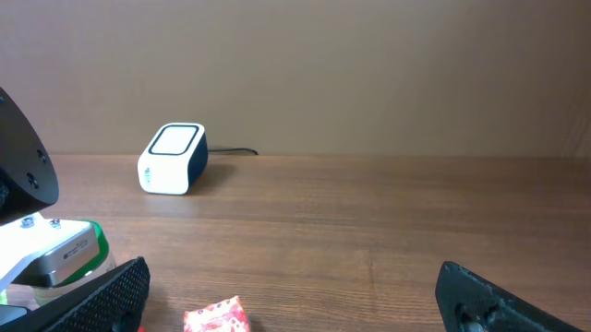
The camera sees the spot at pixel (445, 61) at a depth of 21 in.
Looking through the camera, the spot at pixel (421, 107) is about 22 in away.
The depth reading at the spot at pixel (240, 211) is 18 in.
